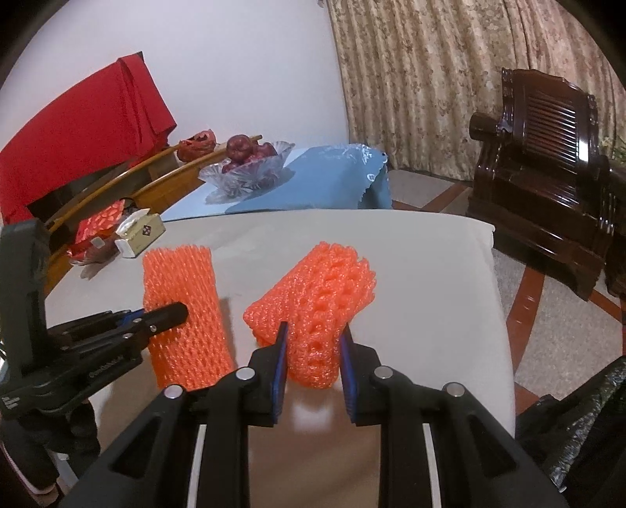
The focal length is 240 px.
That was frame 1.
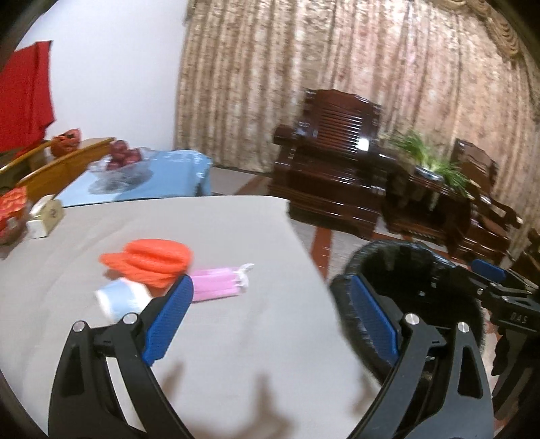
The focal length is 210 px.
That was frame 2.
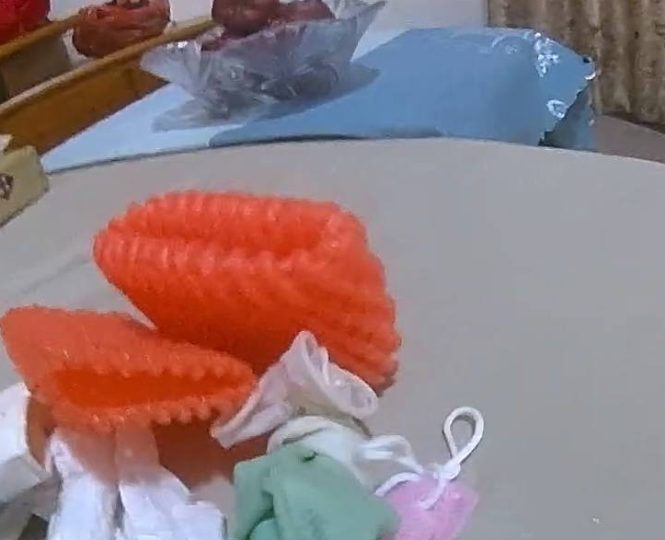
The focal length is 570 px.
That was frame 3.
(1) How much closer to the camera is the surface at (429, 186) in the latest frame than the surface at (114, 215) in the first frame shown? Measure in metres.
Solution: 0.186
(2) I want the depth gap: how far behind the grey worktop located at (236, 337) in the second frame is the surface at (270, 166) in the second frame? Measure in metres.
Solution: 2.008
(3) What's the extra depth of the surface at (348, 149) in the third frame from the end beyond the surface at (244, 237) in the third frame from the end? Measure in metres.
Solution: 0.384
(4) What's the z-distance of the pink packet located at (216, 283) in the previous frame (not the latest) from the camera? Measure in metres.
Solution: 0.272
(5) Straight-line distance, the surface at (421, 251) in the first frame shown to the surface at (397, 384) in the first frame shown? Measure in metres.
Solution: 0.239
